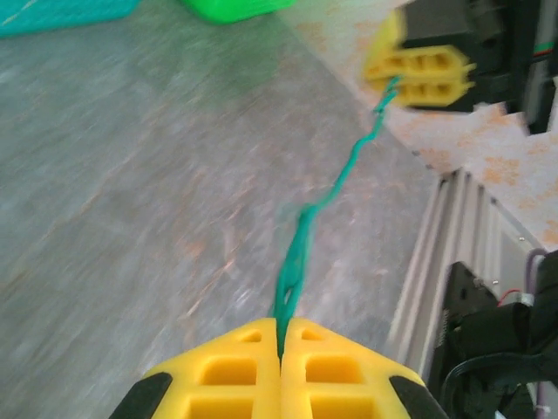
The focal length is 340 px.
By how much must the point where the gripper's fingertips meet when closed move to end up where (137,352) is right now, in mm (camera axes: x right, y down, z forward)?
(-76, 42, 92)

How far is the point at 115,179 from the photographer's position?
226mm

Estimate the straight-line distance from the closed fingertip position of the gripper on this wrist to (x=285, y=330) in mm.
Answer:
12

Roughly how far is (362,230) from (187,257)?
0.179 metres

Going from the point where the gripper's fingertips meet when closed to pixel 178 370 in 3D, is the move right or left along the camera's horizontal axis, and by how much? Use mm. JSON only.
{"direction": "left", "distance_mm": 20}

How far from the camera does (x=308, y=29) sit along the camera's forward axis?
1.766 feet

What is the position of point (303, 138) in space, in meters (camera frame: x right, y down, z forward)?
(0.030, -0.075, 0.356)

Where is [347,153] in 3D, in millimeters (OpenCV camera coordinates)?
(82, -64, 385)

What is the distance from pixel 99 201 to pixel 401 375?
0.204 meters

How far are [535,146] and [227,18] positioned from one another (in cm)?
44.9

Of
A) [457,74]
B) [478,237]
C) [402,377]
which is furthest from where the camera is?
[478,237]

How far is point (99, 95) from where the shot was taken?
0.250m

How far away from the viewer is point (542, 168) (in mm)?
489

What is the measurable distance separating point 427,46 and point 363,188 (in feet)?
0.670

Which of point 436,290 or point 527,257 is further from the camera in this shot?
point 527,257

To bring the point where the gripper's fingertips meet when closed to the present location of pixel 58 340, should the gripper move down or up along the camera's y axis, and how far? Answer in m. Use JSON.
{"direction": "down", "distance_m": 0.030}

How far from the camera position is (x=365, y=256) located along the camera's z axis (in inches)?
12.59

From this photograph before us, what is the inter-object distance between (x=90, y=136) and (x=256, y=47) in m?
0.236

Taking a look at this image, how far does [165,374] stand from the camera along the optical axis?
0.211 feet

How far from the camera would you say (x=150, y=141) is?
0.833 ft

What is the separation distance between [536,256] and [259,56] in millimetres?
508

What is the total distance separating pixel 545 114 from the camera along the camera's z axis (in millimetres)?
185

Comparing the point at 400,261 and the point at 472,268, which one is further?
the point at 472,268

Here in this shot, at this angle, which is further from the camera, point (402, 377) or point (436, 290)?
point (436, 290)

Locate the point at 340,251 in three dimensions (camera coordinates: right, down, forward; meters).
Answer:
(0.058, 0.037, 0.305)

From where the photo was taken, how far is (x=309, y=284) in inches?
10.57

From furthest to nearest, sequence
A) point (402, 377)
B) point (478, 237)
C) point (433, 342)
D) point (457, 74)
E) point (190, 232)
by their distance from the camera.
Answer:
point (478, 237) > point (433, 342) > point (190, 232) > point (457, 74) > point (402, 377)
